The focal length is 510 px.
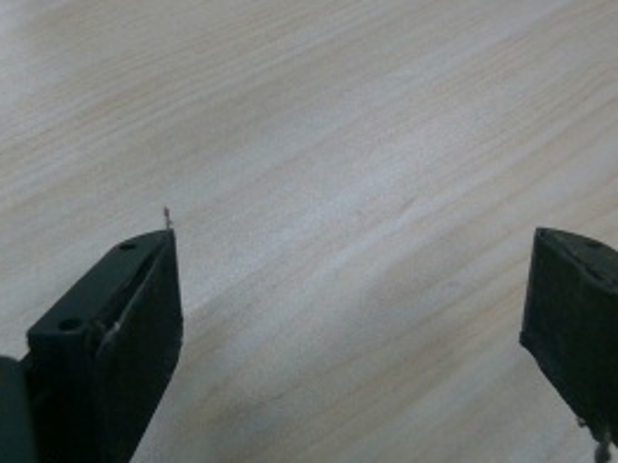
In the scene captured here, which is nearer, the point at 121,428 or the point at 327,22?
the point at 121,428

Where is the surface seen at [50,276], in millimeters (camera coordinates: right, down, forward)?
(-61, 11, 121)

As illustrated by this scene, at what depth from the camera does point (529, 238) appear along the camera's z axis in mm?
132

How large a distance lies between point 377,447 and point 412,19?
0.123m

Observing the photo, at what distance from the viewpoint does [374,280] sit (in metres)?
0.125

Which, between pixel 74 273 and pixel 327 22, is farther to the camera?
pixel 327 22

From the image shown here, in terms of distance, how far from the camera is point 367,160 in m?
0.138

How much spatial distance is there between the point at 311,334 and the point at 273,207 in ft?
0.111

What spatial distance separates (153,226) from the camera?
12.7 centimetres

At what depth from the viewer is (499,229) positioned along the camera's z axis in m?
0.133

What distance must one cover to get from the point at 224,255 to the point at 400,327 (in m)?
0.046

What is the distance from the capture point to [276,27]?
15.3 cm

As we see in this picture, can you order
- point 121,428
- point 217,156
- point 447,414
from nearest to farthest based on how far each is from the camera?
1. point 121,428
2. point 447,414
3. point 217,156

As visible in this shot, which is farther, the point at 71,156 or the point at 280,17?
the point at 280,17

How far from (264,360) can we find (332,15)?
4.15 inches

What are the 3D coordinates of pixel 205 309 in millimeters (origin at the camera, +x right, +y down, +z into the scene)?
(-24, 18, 120)

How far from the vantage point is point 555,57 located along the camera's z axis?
155 millimetres

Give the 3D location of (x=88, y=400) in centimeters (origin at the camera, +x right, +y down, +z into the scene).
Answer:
(-2.9, 2.2, 6.6)

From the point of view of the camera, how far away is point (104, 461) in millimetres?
69

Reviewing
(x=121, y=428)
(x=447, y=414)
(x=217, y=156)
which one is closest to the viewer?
(x=121, y=428)

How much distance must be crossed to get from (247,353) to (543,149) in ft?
0.323

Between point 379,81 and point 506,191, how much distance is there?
0.157ft

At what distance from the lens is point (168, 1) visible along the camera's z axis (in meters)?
0.155
